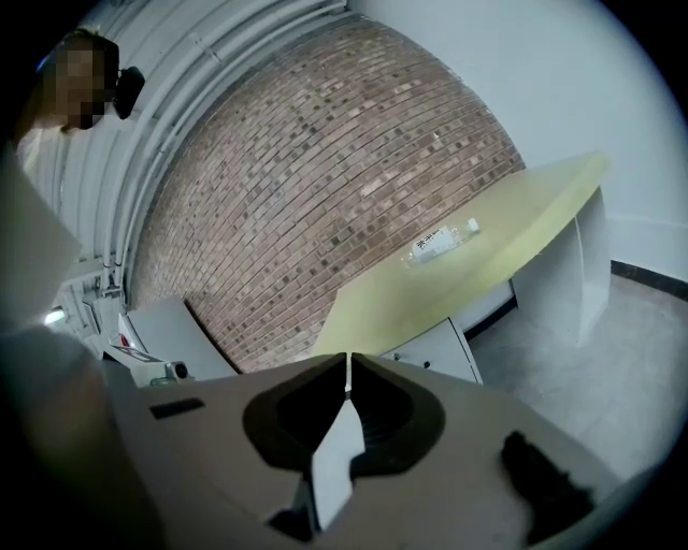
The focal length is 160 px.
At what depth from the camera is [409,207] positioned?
78.1 centimetres

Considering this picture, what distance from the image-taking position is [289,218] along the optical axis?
861mm

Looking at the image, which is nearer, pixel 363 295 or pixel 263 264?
pixel 363 295

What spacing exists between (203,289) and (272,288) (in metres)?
0.696

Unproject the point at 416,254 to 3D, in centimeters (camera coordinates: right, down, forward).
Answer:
(19.2, -6.1, 43.0)

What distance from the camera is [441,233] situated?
0.379 meters

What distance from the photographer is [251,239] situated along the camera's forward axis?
36.06 inches

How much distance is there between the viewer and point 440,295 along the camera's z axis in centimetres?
26.5

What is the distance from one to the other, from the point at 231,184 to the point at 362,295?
1083 millimetres

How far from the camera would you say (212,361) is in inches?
41.10

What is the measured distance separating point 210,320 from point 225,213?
0.922m

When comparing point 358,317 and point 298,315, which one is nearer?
point 358,317

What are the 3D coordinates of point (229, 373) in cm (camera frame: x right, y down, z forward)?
(-102.9, 85.0, 111.2)

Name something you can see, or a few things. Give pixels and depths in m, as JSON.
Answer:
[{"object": "white cabinet", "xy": [436, 349], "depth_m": 0.352}]

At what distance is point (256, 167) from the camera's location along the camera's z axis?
0.804 meters

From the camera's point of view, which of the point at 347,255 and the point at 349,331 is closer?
the point at 349,331

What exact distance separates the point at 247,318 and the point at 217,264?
0.450 m

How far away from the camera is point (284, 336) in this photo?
1.063 m
